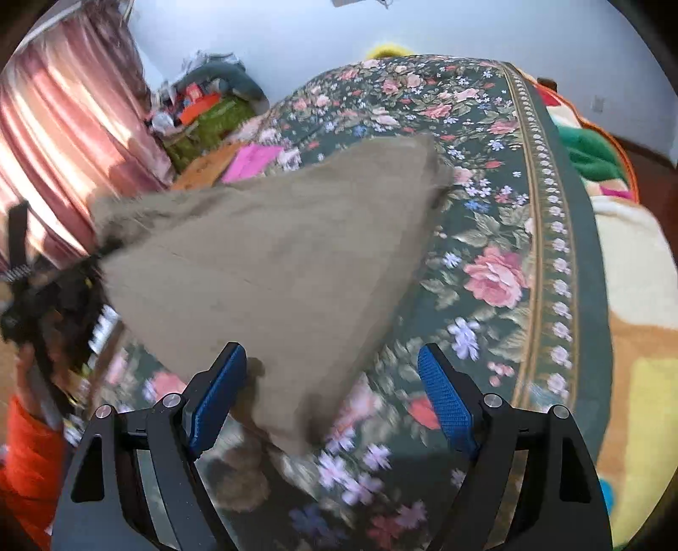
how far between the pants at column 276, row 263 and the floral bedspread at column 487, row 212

~7.7 in.

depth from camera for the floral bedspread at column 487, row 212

~8.3 in.

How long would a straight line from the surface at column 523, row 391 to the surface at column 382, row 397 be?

~3.1 in.

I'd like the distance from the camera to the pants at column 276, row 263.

~6.8 in.

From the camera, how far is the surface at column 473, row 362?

~5.0 in.

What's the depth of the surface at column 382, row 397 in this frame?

~4.7 in.

